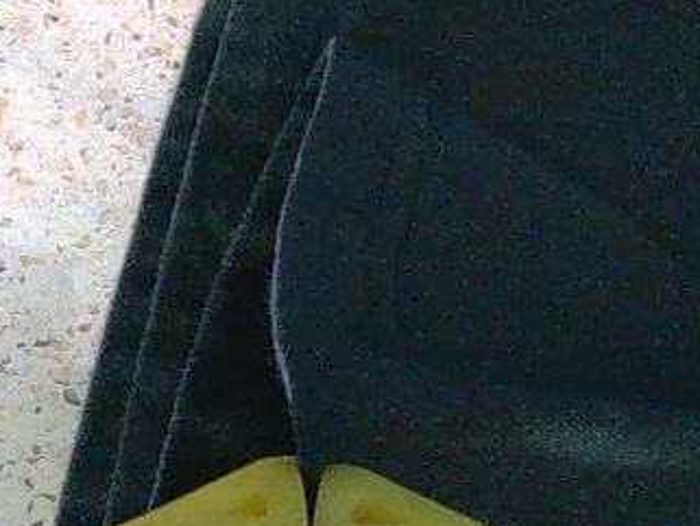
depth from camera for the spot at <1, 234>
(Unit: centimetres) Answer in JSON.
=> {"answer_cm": 16.5}
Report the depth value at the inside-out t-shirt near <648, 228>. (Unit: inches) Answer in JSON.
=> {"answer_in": 8.8}
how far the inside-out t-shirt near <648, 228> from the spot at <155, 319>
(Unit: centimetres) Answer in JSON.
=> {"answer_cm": 12.8}
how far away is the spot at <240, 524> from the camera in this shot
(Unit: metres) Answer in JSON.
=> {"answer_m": 0.078}
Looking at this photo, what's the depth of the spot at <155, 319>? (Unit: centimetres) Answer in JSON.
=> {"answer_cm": 17.3}
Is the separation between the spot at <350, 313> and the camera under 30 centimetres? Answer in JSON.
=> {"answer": true}
